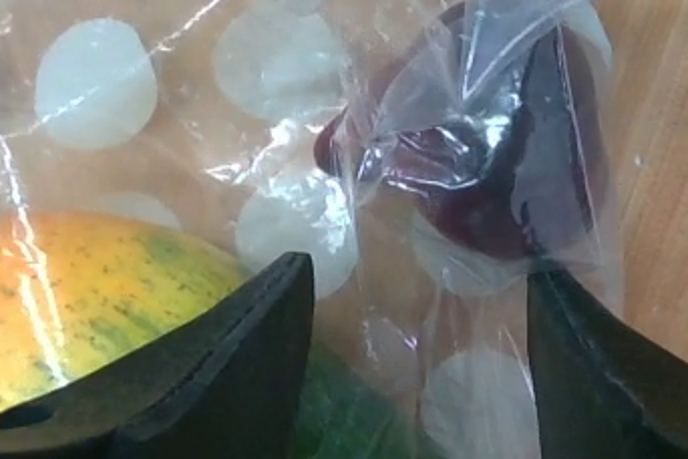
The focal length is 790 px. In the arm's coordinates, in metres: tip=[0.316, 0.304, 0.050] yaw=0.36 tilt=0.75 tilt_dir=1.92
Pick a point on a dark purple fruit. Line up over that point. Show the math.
Dark purple fruit: at (493, 147)
Going straight down, the gripper lands at: (420, 251)
Error right in the picture ≈ 0.015 m
Error up in the picture ≈ 0.023 m
Picture right, in the arm's axes = (cos(yaw), sin(yaw)) = (cos(0.36), sin(0.36)) = (0.936, 0.352)
Picture up, in the arm's axes = (-sin(yaw), cos(yaw)) = (-0.352, 0.936)
Move = error right × picture right + error up × picture up = 0.015 × (0.936, 0.352) + 0.023 × (-0.352, 0.936) = (0.006, 0.027) m
Goal = tip + move = (0.316, 0.304) + (0.006, 0.027) = (0.322, 0.331) m
Length of the move = √(0.006² + 0.027²) = 0.028 m
Lined up to begin with (within 0.02 m)? 0.028 ≥ 0.02, so no
